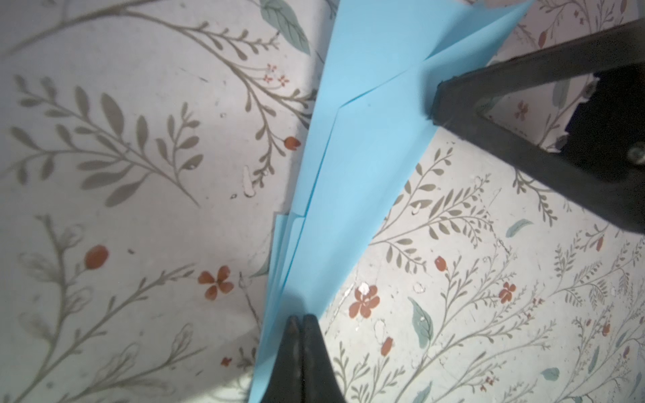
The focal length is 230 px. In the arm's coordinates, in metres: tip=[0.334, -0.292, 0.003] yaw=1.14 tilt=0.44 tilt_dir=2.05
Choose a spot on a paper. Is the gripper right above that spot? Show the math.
Paper: pixel (401, 45)
Spot straight below the gripper: (298, 322)
Error right in the picture: about 0.044 m
Error up in the picture: about 0.110 m
Picture right, in the arm's axes = (cos(yaw), sin(yaw)) = (cos(1.14), sin(1.14)) = (0.418, 0.909)
Picture up, in the arm's axes = (-sin(yaw), cos(yaw)) = (-0.909, 0.418)
Move = error right * picture right + error up * picture up = 0.044 * (0.418, 0.909) + 0.110 * (-0.909, 0.418) = (-0.082, 0.086) m
Target = tip + move = (0.334, -0.292) + (-0.082, 0.086) = (0.252, -0.206) m
Distance to move = sqrt((-0.082)^2 + 0.086^2) = 0.119 m
Lined up (within 0.02 m)? 0.119 >= 0.02, so no
